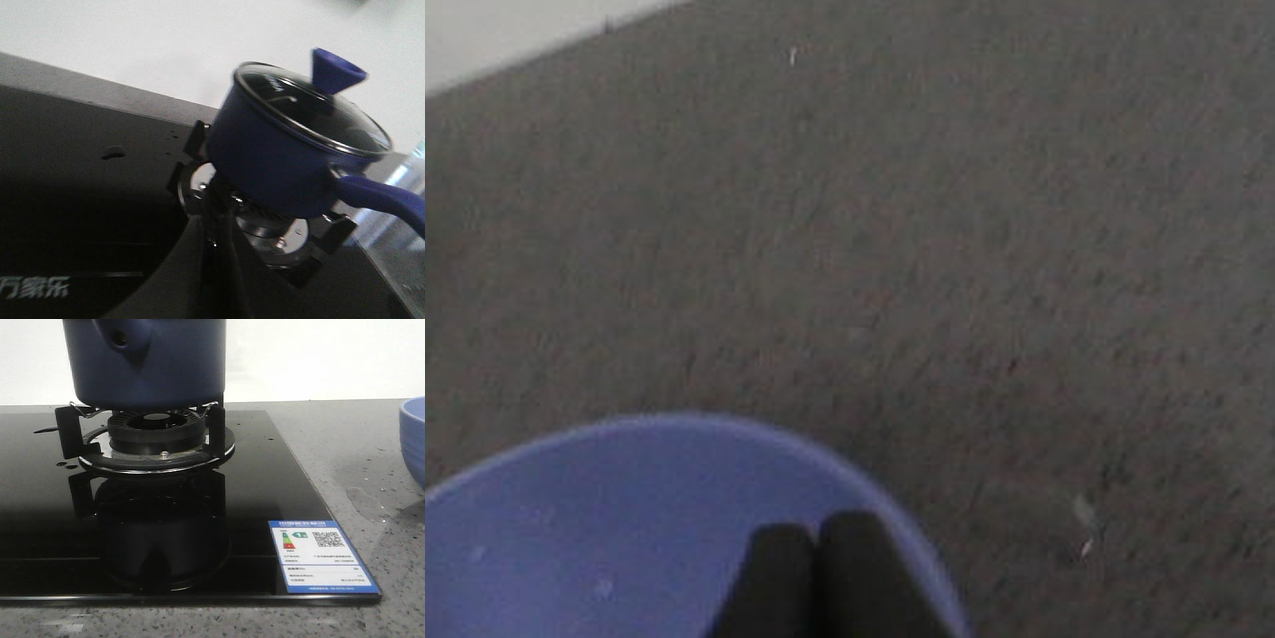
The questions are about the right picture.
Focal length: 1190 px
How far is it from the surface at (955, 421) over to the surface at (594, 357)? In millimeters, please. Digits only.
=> 129
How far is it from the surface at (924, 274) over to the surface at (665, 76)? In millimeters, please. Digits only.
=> 196
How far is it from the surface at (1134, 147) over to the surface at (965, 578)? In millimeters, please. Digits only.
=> 155
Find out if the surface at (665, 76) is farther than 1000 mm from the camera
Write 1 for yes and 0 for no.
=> 0
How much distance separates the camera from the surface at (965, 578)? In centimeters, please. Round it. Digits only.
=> 27
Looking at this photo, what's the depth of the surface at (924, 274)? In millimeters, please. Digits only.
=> 353
